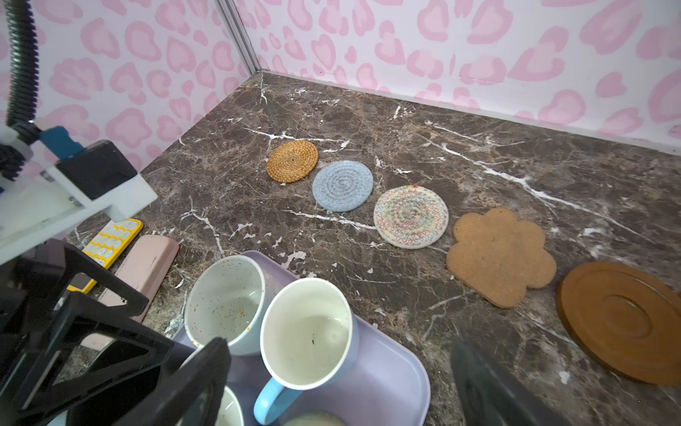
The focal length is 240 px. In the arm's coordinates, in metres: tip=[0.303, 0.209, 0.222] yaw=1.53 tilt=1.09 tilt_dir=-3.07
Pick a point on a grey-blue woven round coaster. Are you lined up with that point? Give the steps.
Grey-blue woven round coaster: pixel (344, 182)
Spot straight below the gripper: (376, 376)
Gap right in the image ~ -0.028 m
Gap up in the image ~ 0.266 m
Image right, in the arm's axes = (cos(yaw), sin(yaw)) = (cos(1.53), sin(1.53)) = (0.041, 0.999)
Image up, in the arm's axes = (-sin(yaw), cos(yaw)) = (-0.999, 0.041)
Move = gap right * image right + gap up * image up = -0.028 * (0.041, 0.999) + 0.266 * (-0.999, 0.041) = (-0.267, -0.017) m
Goal = tip + move = (0.303, 0.209) + (-0.267, -0.017) = (0.036, 0.192) m
Length of the move = sqrt((-0.267)**2 + (-0.017)**2) = 0.268 m
Lined up (within 0.02 m)? 0.268 >= 0.02, so no
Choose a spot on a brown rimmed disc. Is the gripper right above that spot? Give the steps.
Brown rimmed disc: pixel (618, 308)
Spot straight below the gripper: (376, 376)
Gap right in the image ~ 0.258 m
Gap up in the image ~ 0.051 m
Image right, in the arm's axes = (cos(yaw), sin(yaw)) = (cos(1.53), sin(1.53)) = (0.041, 0.999)
Image up, in the arm's axes = (-sin(yaw), cos(yaw)) = (-0.999, 0.041)
Move = gap right * image right + gap up * image up = 0.258 * (0.041, 0.999) + 0.051 * (-0.999, 0.041) = (-0.040, 0.260) m
Goal = tip + move = (0.303, 0.209) + (-0.040, 0.260) = (0.263, 0.469) m
Length of the move = sqrt((-0.040)**2 + 0.260**2) = 0.263 m
Lined up (within 0.02 m)? 0.263 >= 0.02, so no
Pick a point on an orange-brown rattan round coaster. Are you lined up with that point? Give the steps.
Orange-brown rattan round coaster: pixel (292, 162)
Spot straight below the gripper: (376, 376)
Gap right in the image ~ -0.131 m
Gap up in the image ~ 0.337 m
Image right, in the arm's axes = (cos(yaw), sin(yaw)) = (cos(1.53), sin(1.53)) = (0.041, 0.999)
Image up, in the arm's axes = (-sin(yaw), cos(yaw)) = (-0.999, 0.041)
Move = gap right * image right + gap up * image up = -0.131 * (0.041, 0.999) + 0.337 * (-0.999, 0.041) = (-0.342, -0.117) m
Goal = tip + move = (0.303, 0.209) + (-0.342, -0.117) = (-0.039, 0.092) m
Length of the move = sqrt((-0.342)**2 + (-0.117)**2) = 0.361 m
Lined up (within 0.02 m)? 0.361 >= 0.02, so no
